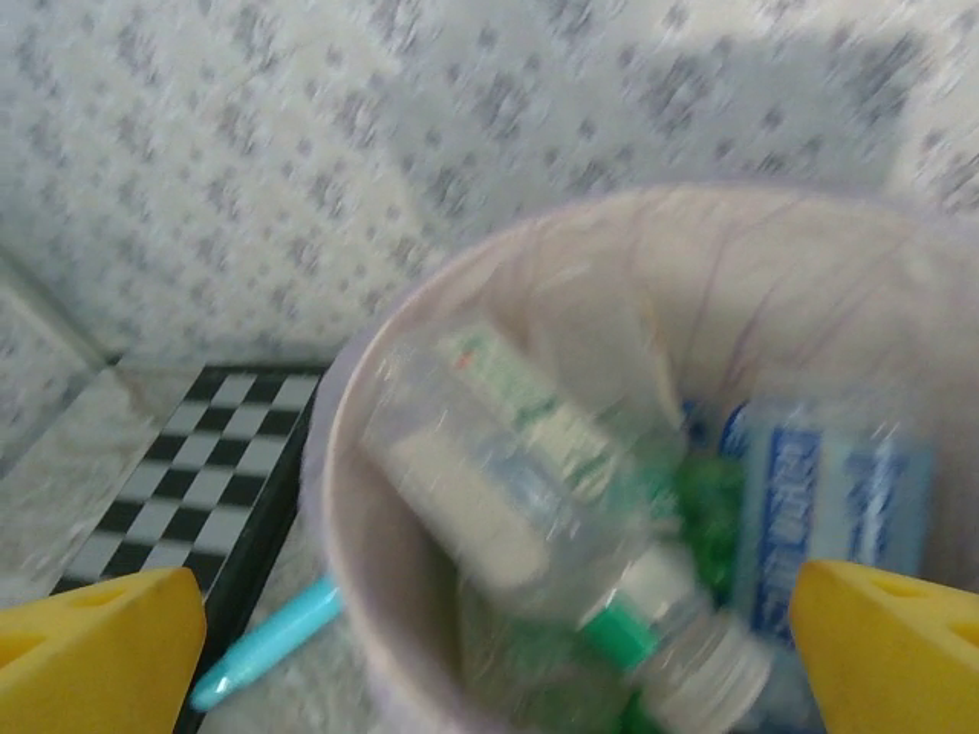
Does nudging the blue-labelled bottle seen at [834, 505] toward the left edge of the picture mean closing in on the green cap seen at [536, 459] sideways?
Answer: Yes.
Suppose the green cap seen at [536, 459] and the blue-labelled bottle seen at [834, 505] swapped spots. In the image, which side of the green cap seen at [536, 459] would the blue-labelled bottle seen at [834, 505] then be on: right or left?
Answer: Left.
